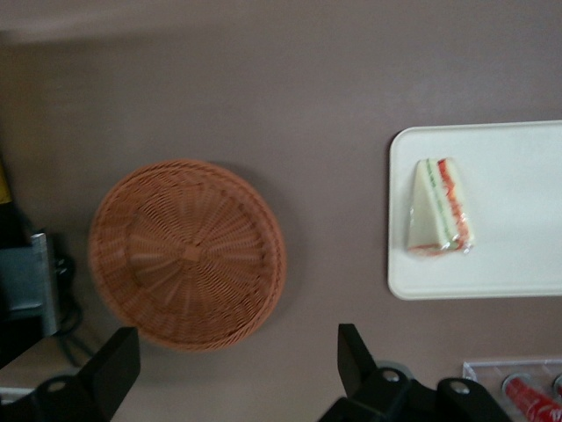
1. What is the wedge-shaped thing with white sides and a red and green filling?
It's a triangular sandwich in clear wrapping.
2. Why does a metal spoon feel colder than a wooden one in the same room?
Metal conducts heat away from your hand faster than wood does.
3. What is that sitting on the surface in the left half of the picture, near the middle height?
A round wicker basket
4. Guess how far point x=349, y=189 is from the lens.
52.2 cm.
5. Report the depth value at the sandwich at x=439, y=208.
50.9 cm.
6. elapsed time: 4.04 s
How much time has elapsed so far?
The elapsed time is 4.04 s.
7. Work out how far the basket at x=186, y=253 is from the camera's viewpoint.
53.7 cm.
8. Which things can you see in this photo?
I can see a round wicker basket, a wrapped sandwich on a white tray, red cylindrical items in a clear container, and black gripper parts.
